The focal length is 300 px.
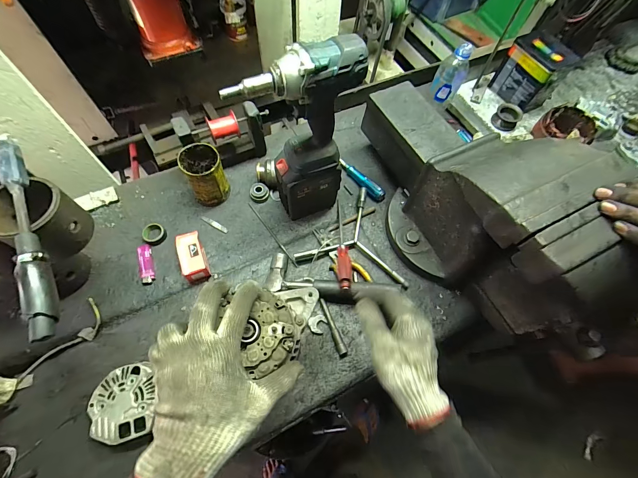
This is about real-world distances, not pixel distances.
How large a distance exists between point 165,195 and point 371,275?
47.3cm

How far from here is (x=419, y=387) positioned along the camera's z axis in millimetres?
326

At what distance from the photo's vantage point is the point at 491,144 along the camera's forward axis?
0.50 meters

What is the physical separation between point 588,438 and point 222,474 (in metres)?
1.50

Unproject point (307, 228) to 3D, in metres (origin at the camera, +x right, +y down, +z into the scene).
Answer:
(-0.024, -0.021, 0.647)

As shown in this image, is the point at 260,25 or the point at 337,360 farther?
the point at 260,25

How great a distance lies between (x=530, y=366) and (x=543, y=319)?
3.847 ft

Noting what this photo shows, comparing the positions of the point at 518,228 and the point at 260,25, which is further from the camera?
the point at 260,25

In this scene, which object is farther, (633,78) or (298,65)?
(633,78)

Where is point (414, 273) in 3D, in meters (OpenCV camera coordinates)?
(0.193, 0.069, 0.611)

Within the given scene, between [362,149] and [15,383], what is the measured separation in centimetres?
80.0

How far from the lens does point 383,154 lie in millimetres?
674

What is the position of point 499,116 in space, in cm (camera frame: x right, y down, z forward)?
(45.2, -30.7, 75.6)

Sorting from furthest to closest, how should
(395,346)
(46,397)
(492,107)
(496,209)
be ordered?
1. (492,107)
2. (46,397)
3. (496,209)
4. (395,346)

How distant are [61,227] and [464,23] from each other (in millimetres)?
1358

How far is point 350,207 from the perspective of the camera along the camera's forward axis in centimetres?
67.7

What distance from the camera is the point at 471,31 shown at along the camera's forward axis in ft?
3.52

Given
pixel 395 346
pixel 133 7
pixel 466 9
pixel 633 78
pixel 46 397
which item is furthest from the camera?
pixel 466 9

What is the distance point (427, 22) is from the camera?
3.670ft

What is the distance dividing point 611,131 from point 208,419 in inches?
40.07

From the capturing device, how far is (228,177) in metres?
0.69

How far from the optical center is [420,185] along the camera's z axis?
546 millimetres

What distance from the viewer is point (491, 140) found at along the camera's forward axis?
1.680ft
